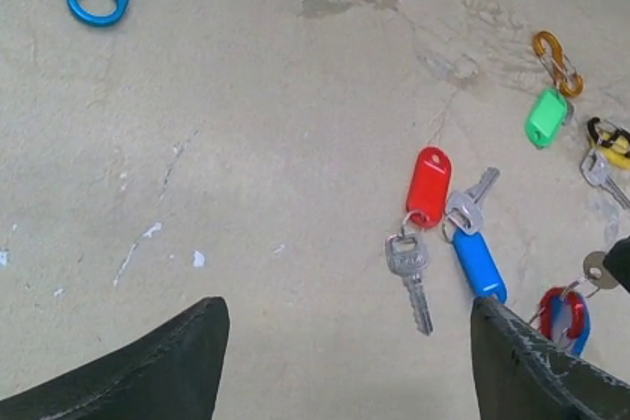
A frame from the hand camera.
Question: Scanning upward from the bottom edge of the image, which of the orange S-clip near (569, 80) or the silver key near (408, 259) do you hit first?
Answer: The silver key

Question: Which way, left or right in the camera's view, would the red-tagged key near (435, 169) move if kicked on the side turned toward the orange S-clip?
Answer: Left

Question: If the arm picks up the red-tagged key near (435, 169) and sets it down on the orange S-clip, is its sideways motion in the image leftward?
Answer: No

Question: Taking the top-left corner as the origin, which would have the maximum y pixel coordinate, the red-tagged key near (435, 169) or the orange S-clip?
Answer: The red-tagged key

